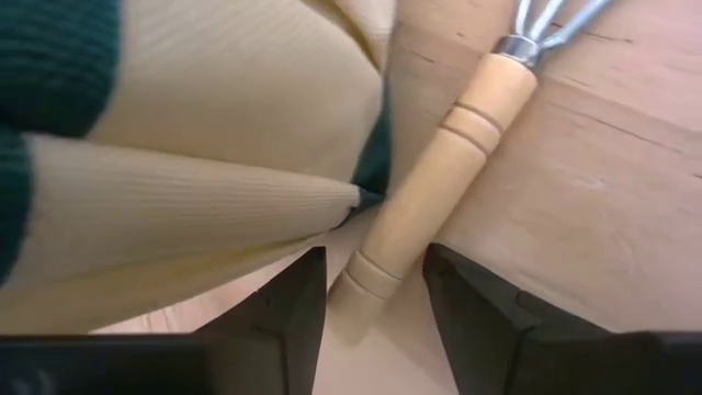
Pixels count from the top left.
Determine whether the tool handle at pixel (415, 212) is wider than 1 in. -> No.
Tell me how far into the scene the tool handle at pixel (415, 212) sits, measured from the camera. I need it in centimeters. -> About 9.6 cm.
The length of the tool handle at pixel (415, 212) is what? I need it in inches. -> About 3.3 in.
